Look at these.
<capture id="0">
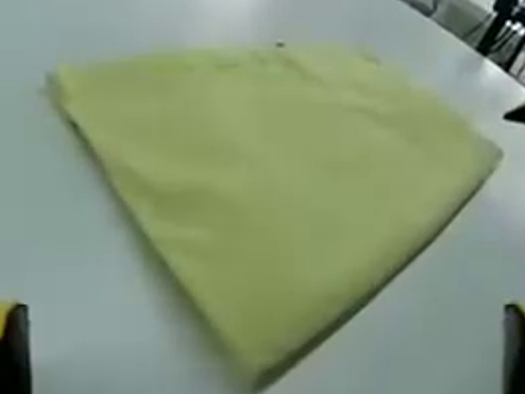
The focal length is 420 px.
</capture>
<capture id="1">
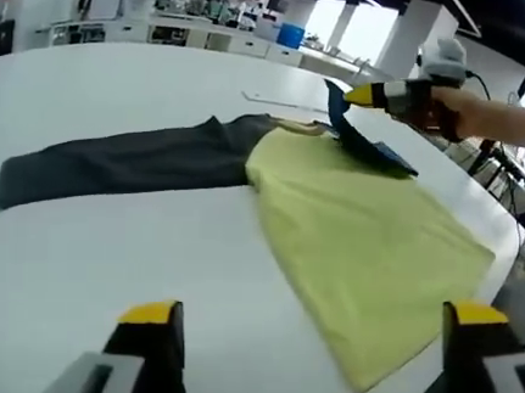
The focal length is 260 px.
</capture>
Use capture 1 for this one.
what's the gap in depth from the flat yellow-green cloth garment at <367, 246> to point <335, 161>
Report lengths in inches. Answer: 5.8 inches
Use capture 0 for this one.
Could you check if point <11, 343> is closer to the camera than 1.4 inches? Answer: nope
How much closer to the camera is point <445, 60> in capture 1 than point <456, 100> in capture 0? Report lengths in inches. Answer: 9.4 inches
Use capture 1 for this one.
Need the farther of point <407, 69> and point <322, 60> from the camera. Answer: point <407, 69>
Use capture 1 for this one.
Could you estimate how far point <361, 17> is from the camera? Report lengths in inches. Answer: 198.6 inches
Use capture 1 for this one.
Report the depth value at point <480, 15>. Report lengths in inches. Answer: 92.0 inches
